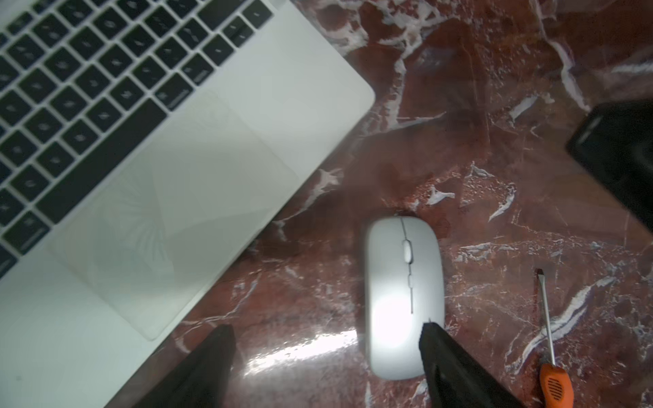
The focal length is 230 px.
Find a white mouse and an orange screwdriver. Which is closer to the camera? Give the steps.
White mouse: pixel (404, 282), depth ≈ 15.7 cm
Orange screwdriver: pixel (554, 377), depth ≈ 18.3 cm
Compare the depths: 15.7 < 18.3
Closer to the camera: white mouse
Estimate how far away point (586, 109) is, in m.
0.214
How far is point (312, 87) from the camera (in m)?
0.167
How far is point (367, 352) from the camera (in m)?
0.163
